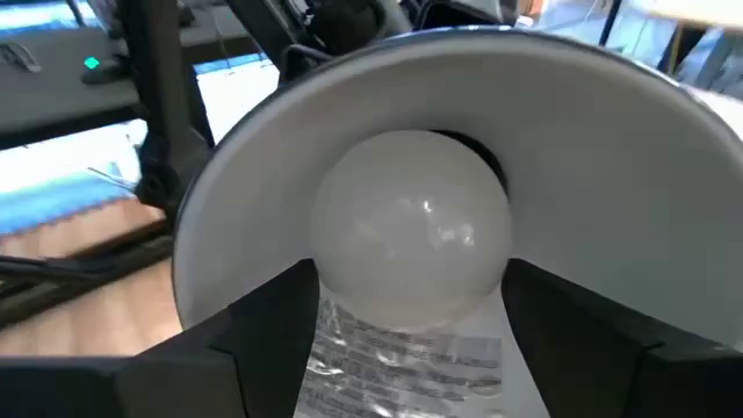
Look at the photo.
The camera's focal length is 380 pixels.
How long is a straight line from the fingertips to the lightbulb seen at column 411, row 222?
approx. 0.021m
